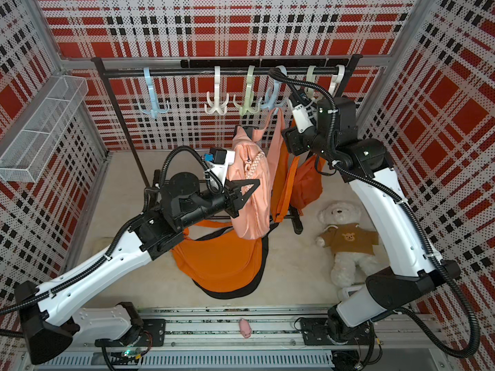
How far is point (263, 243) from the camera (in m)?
0.909
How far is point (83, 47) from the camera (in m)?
0.887
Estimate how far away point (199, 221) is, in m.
0.525
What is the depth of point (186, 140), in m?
1.265
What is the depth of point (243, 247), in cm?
87.4
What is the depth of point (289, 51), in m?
0.905
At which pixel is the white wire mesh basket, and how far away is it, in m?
(65, 99), 0.812 m
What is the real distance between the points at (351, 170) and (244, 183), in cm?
20.7
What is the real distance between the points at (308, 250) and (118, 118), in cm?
78.2
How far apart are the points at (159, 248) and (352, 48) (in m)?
0.937
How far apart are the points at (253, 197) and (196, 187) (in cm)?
19.1
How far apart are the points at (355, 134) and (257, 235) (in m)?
0.339
